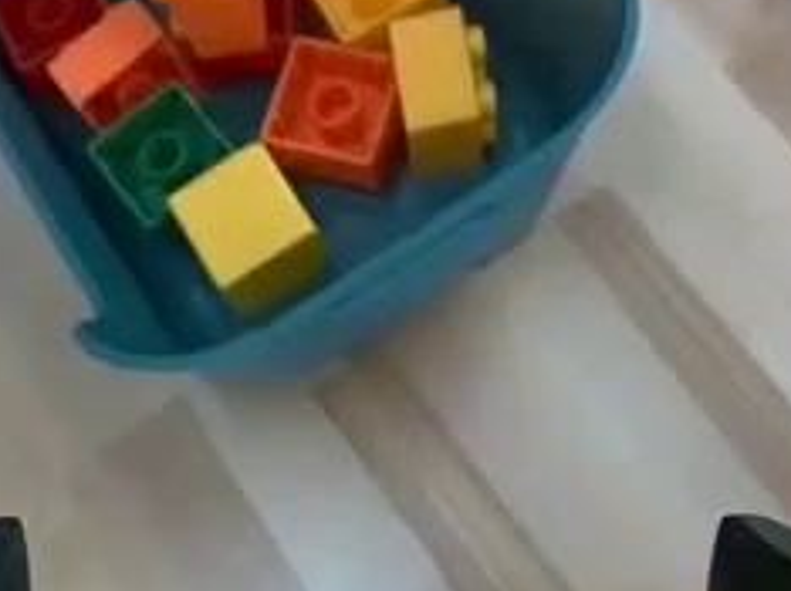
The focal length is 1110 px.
Which side of the green block at column 167, row 143 needs a block so the red block at column 332, row 130 can't slide sideways into it, right or left, from the camera's view?
(A) left
(B) right
Answer: B
Treating the image as a 2D array with row 0 at the bottom, is the yellow bar block at column 248, row 227 in a higher-numbered row than the red block at column 332, row 130?
(A) no
(B) yes
Answer: A
